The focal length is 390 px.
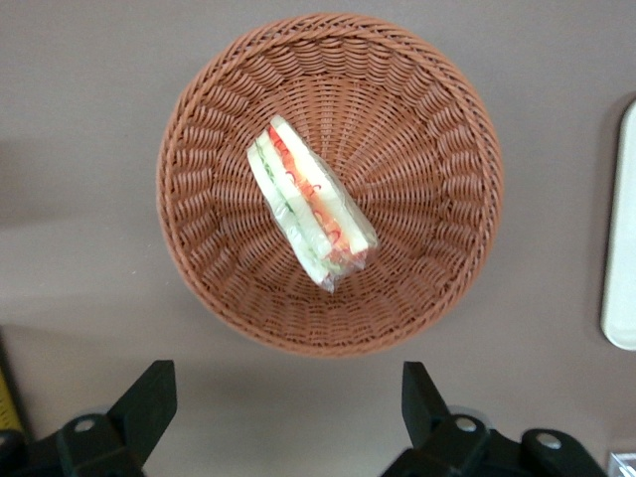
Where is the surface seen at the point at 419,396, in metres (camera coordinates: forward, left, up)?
(0.120, -0.031, -0.048)

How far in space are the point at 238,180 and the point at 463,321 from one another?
0.275 m

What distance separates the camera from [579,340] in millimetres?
417

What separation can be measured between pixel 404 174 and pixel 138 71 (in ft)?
0.857

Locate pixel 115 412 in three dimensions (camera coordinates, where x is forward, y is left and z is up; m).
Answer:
(0.113, 0.061, -0.050)

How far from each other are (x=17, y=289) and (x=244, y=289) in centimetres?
25.4

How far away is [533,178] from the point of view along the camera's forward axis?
369mm

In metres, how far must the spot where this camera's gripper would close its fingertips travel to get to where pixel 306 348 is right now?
0.207

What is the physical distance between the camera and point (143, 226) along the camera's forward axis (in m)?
0.390

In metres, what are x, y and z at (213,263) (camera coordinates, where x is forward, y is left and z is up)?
(0.365, 0.102, -0.019)

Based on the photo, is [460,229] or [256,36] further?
[460,229]

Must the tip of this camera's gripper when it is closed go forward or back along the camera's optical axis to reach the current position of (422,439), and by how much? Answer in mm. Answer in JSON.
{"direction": "back", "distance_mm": 47}

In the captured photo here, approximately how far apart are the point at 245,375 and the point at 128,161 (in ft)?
0.850

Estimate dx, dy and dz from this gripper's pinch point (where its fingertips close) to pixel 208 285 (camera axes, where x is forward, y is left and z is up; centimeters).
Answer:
(19.1, 9.1, 1.4)

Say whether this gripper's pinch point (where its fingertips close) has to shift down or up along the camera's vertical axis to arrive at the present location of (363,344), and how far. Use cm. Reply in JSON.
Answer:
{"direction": "down", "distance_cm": 4.2}

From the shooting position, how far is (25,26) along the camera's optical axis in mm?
341

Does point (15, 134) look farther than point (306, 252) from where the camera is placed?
Yes

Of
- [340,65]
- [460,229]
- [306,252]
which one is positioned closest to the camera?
[306,252]

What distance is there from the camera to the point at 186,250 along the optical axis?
13.53 inches

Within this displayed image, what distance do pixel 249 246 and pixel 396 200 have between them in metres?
0.148

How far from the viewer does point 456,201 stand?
350mm

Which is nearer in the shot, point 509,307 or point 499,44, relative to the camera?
point 499,44

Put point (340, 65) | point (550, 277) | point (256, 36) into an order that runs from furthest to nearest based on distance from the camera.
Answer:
1. point (550, 277)
2. point (340, 65)
3. point (256, 36)

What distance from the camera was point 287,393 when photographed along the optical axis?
17.44 inches

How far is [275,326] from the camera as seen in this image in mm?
372

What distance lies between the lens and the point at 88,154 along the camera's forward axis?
0.371 meters

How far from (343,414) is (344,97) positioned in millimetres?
347
